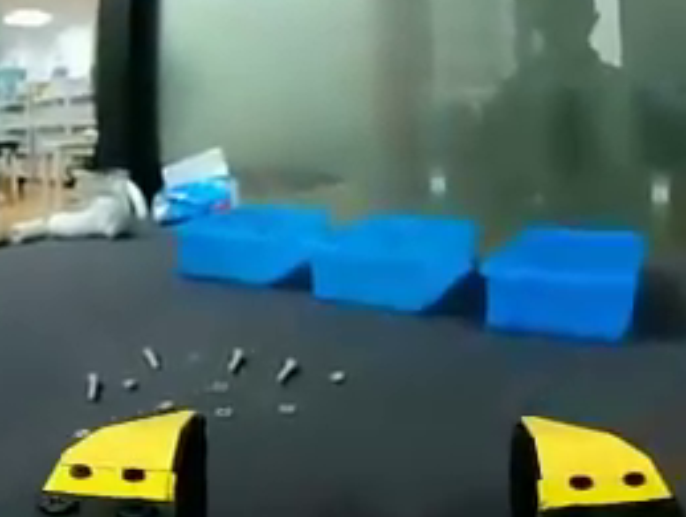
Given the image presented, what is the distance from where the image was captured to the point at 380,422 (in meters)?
0.308

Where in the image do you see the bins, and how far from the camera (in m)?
[411, 258], 0.461 m

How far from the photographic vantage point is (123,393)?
332mm

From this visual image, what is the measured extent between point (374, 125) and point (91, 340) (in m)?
0.515

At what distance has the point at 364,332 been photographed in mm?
437

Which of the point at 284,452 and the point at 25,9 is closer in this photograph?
the point at 284,452

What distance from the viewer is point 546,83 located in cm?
63.4

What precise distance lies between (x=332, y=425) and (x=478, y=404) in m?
0.087

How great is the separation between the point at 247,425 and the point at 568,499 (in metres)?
0.248

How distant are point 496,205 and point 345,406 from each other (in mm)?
462

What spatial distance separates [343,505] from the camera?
238 mm

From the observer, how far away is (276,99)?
0.868m

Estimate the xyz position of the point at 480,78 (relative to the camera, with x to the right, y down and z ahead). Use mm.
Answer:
(178, -228, 680)

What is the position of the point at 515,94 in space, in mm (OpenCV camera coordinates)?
(217, -202, 661)

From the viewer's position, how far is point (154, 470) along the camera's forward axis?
0.089 meters

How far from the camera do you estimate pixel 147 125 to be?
105.3cm

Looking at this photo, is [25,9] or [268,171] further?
[25,9]

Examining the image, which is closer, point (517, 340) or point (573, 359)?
point (573, 359)
